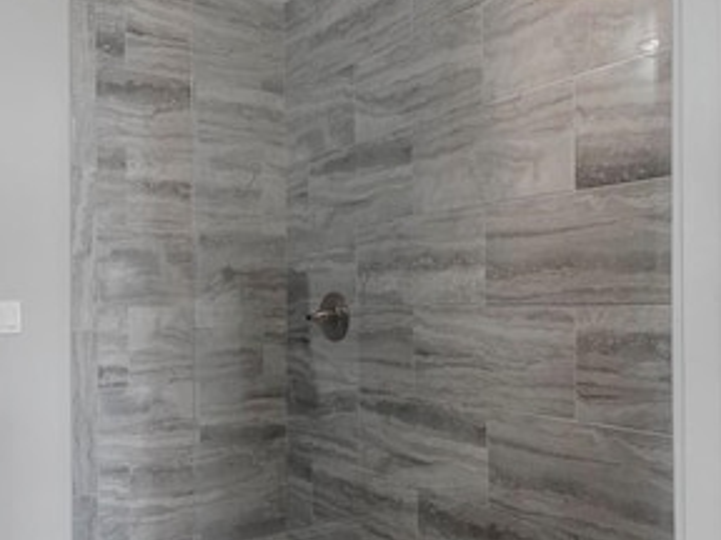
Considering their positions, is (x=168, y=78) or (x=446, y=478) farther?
(x=168, y=78)

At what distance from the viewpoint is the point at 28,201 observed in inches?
92.0

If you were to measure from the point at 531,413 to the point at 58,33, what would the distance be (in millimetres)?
1992

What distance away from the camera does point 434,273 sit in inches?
84.1

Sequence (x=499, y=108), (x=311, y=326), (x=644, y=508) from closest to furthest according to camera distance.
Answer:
(x=644, y=508)
(x=499, y=108)
(x=311, y=326)

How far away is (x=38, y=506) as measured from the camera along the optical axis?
2.29m

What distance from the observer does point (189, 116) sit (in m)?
2.67

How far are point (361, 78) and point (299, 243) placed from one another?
566 mm

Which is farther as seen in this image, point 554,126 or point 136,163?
point 136,163

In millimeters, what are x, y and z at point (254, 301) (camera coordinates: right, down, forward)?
(-372, 108, 2378)

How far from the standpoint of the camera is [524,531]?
6.24ft

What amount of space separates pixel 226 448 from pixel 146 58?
4.79ft

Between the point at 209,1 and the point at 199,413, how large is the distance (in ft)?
4.96

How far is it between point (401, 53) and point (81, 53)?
1.13 metres

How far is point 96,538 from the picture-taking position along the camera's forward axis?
7.88 feet

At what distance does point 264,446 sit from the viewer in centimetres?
238

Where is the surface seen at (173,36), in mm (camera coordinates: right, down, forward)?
(-720, -882, 2682)

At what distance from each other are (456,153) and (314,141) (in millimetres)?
535

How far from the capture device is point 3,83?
2308 mm

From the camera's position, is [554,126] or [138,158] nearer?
[554,126]

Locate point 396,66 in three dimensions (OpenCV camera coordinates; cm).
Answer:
(10, -62, 227)

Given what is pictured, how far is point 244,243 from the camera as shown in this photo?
2413 mm

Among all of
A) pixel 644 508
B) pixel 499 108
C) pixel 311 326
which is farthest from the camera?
pixel 311 326
